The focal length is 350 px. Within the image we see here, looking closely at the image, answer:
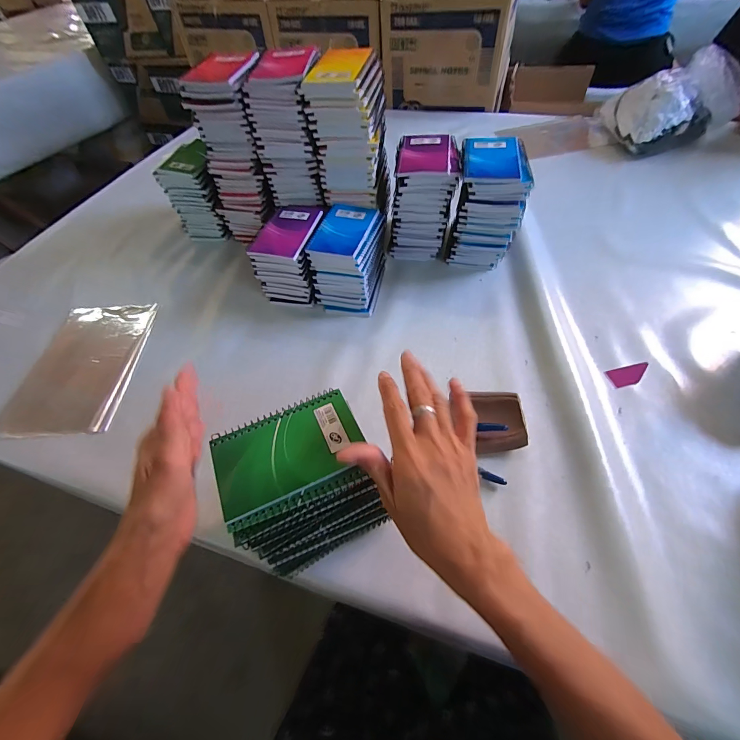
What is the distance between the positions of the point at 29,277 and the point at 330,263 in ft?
2.146

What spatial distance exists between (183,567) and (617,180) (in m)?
1.511

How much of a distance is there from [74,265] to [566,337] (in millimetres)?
968

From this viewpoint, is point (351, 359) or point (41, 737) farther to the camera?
point (351, 359)

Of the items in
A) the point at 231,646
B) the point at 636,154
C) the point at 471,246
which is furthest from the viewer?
the point at 231,646

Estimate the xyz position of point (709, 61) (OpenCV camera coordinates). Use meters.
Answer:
(0.796, -0.723, 0.817)

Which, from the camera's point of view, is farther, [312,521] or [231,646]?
[231,646]

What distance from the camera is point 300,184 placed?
2.092 ft

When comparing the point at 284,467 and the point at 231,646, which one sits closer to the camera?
the point at 284,467

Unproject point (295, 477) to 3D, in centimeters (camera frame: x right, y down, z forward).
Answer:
(-6.3, 9.1, 29.6)

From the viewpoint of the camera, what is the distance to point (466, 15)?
0.929m

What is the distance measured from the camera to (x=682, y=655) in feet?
1.061

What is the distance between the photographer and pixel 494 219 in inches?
22.48

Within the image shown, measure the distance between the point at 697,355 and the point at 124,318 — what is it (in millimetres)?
952

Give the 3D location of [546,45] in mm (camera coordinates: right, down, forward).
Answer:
(967, -1771, 1904)

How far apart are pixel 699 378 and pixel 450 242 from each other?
0.432 metres

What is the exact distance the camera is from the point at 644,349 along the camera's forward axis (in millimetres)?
526

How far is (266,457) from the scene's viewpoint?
0.308m

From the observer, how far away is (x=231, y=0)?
106.6 cm

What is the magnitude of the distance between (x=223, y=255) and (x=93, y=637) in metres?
0.664

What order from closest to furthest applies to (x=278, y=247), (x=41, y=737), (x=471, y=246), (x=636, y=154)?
(x=41, y=737) < (x=278, y=247) < (x=471, y=246) < (x=636, y=154)

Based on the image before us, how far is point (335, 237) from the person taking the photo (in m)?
0.552

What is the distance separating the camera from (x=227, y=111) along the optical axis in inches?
21.47
